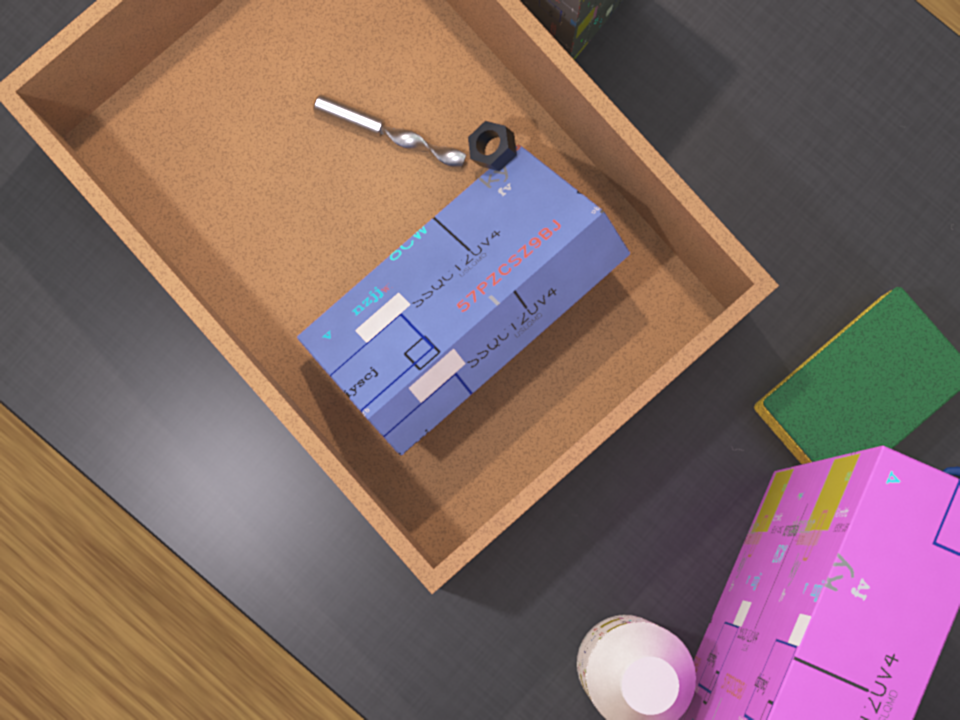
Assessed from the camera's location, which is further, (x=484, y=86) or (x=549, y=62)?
(x=484, y=86)

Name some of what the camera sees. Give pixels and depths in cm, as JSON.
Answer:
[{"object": "box", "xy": [463, 297], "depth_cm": 104.8}, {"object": "nut", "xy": [482, 141], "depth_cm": 110.2}]

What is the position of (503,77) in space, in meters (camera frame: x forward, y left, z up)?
(1.141, -0.015, 0.180)

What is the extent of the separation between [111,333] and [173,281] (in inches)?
5.31

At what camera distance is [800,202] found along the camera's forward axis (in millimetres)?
1136

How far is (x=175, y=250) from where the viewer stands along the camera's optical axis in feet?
3.71

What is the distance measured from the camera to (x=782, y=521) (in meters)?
1.00

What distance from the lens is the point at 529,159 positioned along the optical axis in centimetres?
109.3

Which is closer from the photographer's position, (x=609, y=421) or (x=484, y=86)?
(x=609, y=421)

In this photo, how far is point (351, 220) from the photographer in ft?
3.71

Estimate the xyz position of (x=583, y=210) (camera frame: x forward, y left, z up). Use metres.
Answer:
(1.045, -0.060, 0.087)

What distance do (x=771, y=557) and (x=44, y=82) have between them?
497 mm

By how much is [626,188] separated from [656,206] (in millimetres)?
39

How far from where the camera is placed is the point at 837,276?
1.13 metres

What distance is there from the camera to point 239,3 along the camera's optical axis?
1146 millimetres

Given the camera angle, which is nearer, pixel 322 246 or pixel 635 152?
pixel 635 152

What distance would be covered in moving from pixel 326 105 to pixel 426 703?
0.38 m

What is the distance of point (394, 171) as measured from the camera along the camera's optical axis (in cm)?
113.5
